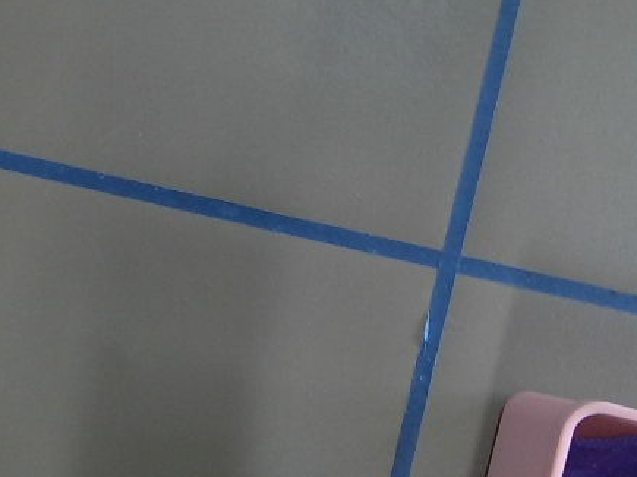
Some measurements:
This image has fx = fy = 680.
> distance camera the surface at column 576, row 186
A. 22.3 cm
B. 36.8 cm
B.
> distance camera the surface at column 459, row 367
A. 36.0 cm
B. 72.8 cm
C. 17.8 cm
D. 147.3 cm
A.
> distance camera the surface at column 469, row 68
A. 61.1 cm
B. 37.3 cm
B.
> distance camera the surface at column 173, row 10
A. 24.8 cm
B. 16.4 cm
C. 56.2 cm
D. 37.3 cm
D.
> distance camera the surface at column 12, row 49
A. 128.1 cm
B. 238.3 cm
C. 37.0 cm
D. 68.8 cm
C.
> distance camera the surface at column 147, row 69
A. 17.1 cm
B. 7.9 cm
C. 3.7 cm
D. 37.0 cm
D.
